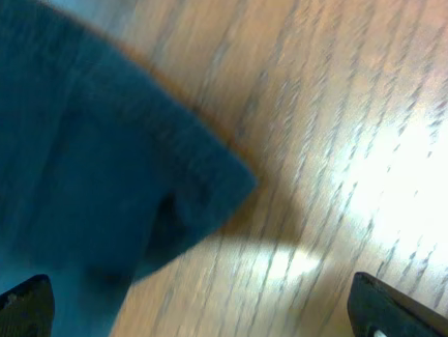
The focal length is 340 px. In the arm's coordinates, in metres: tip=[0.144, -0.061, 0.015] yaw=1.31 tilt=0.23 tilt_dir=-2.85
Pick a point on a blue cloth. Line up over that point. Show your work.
Blue cloth: pixel (51, 173)
Going straight down, the gripper lands at: (209, 253)
Offset right in the picture ~ -0.058 m
Offset up in the picture ~ 0.029 m
Picture right, in the arm's axes = (cos(yaw), sin(yaw)) = (cos(1.31), sin(1.31)) = (0.258, 0.966)
Picture up, in the arm's axes = (-sin(yaw), cos(yaw)) = (-0.966, 0.258)
Move = offset right * picture right + offset up * picture up = -0.058 * (0.258, 0.966) + 0.029 * (-0.966, 0.258) = (-0.043, -0.049) m
Goal = tip + move = (0.144, -0.061) + (-0.043, -0.049) = (0.101, -0.110) m
Length of the move = sqrt((-0.043)**2 + (-0.049)**2) = 0.065 m
Already lined up (within 0.02 m)? 0.065 >= 0.02, so no
